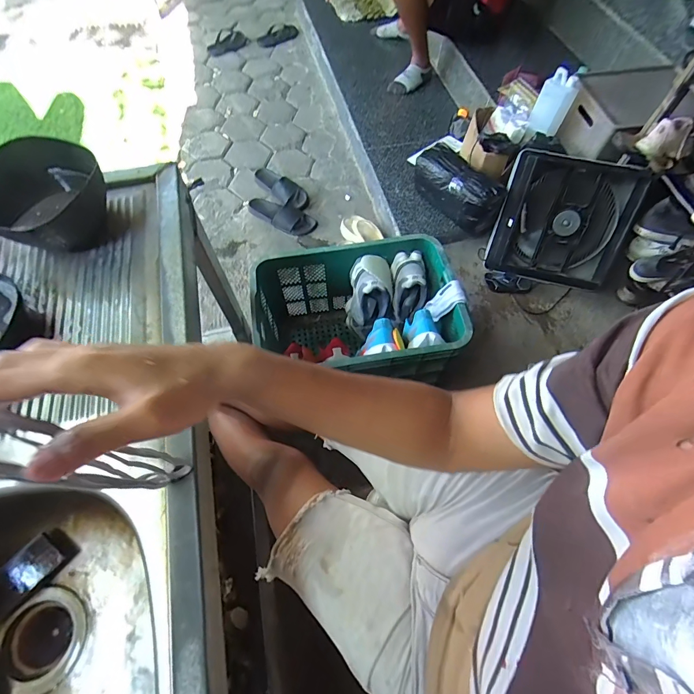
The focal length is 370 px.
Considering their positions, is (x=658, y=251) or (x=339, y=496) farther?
(x=658, y=251)

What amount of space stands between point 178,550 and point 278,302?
86.7 centimetres

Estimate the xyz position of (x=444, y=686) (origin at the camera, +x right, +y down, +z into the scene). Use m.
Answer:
(0.096, 0.334, 0.364)

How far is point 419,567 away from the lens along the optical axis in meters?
0.43

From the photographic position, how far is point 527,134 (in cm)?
125.0

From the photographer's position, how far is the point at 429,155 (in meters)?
1.30

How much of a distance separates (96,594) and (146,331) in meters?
0.34

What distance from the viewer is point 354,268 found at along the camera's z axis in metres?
1.04

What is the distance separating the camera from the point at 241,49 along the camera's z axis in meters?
2.12

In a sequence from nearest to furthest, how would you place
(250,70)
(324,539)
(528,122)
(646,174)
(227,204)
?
(324,539) → (646,174) → (528,122) → (227,204) → (250,70)

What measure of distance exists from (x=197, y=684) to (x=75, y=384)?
0.991 ft

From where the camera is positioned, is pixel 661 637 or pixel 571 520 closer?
pixel 661 637

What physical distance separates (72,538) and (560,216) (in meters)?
1.41

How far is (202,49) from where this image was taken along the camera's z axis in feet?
6.71

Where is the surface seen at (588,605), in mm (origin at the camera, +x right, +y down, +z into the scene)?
(162, 173, 247)

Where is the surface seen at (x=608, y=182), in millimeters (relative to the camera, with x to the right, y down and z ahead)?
(790, -498, 1116)

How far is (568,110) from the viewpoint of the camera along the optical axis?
3.979ft

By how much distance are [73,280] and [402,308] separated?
0.79 metres

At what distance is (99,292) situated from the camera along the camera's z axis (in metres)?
0.52

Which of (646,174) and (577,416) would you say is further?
(646,174)

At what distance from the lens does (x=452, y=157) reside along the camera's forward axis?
1.25 m

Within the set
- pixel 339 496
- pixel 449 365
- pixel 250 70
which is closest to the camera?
pixel 339 496

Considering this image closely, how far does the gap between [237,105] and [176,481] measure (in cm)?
209.7
